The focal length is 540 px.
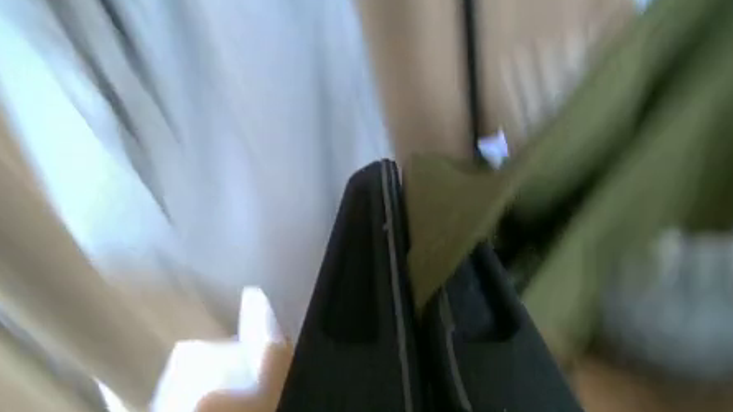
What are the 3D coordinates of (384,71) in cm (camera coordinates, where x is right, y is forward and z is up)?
(2.5, 78.6, 19.7)

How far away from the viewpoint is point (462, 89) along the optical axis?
0.90 m

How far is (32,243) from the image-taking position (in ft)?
2.01

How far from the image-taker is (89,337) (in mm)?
724

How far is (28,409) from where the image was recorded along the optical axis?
70.1 centimetres

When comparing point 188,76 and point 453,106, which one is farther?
point 453,106

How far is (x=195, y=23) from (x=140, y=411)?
0.60m

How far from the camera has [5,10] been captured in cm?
49.2

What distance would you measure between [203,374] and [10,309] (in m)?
0.35

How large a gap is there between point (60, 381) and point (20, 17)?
47.5cm

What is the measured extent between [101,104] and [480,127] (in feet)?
2.05

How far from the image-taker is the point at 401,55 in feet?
2.61

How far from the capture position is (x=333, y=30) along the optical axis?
2.290ft

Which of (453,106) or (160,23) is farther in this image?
(453,106)

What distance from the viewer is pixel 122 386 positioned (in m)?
0.80

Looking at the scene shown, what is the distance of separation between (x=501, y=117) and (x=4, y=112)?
0.77m

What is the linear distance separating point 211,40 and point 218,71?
0.04m

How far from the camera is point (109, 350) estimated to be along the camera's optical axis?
0.76 metres

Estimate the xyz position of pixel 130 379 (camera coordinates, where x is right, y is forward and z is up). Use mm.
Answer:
(-358, 803, -264)

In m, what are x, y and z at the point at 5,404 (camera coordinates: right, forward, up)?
(-0.464, 0.674, -0.255)
